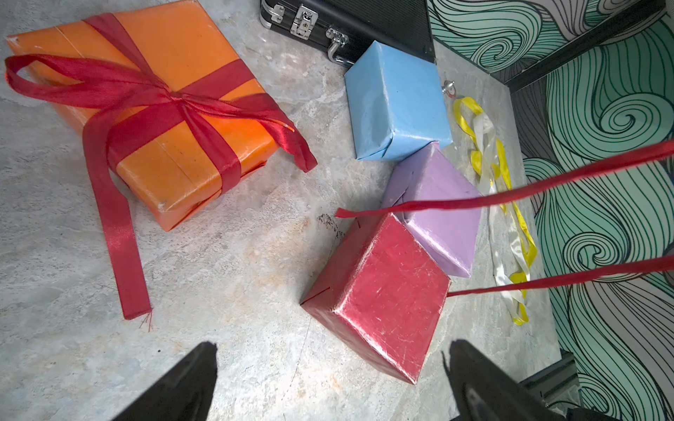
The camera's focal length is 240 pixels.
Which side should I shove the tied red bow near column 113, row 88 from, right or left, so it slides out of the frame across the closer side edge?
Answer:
Right
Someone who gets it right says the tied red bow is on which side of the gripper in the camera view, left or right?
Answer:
Left
